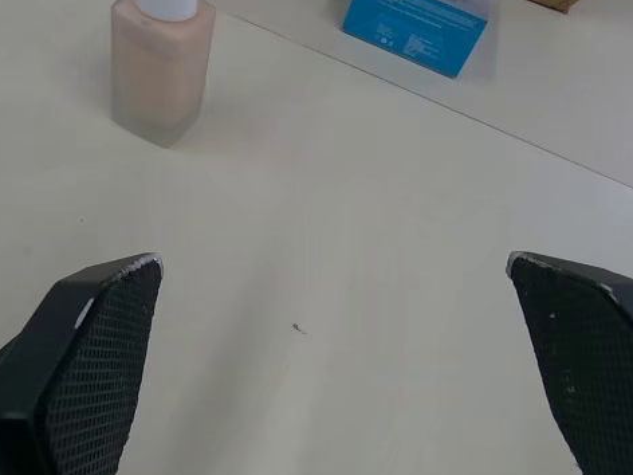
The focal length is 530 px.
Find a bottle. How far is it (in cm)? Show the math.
Pixel: (161, 18)
Opposite edges: (111, 24), (212, 24)
Span in pixels = 212 - 111 = 101 px
Real span: about 4.0 cm
Distance from the camera = focal length * real span / span in pixels = 530 * 4.0 / 101 = 21.0 cm
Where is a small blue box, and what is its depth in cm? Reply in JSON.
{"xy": [420, 7], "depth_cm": 32.3}
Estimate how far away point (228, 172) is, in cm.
25.0
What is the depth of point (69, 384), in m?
0.06
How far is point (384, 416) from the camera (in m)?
0.20
